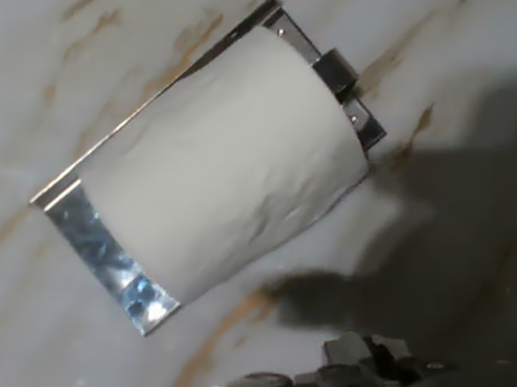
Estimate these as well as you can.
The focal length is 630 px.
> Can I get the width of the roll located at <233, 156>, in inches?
about 4.2 in
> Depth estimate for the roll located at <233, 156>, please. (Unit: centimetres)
about 25.9 cm
